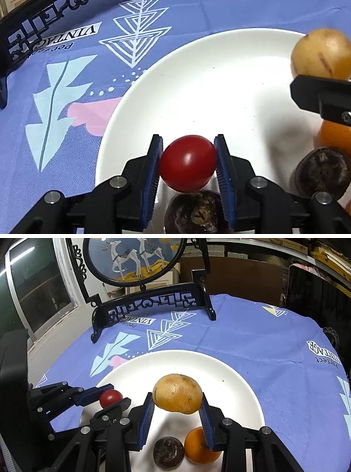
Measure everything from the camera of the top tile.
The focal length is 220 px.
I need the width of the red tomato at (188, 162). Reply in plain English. Best guess: 0.027 meters.
